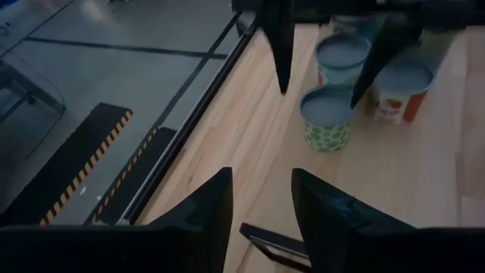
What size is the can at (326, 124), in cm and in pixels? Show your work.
True size ~ 8.2 cm
Endpoints: (326, 86), (326, 151)
Apparent size = 151 - 86 = 65 px
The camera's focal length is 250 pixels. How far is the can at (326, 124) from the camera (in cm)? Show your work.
Depth = focal length * true size / apparent size = 250 * 8.2 / 65 = 31.5 cm
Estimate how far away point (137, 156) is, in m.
1.766
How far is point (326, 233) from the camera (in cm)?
7.4
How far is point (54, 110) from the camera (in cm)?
243.8
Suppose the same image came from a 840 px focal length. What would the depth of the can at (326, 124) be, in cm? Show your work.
Depth = focal length * true size / apparent size = 840 * 8.2 / 65 = 106.0 cm
